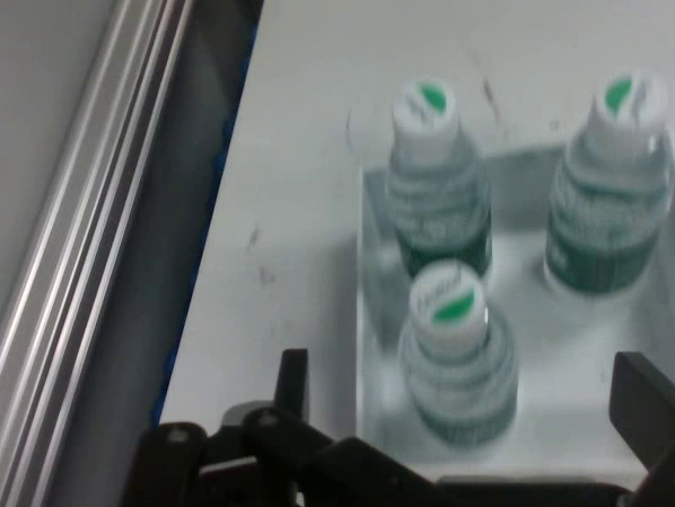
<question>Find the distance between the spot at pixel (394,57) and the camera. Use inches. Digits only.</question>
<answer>22.7</answer>
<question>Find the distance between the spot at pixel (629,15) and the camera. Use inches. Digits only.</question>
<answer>21.3</answer>
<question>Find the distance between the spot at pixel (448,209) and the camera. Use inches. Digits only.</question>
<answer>14.5</answer>
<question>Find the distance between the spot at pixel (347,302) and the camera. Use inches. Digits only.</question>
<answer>19.3</answer>
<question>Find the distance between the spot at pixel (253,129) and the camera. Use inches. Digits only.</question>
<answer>22.7</answer>
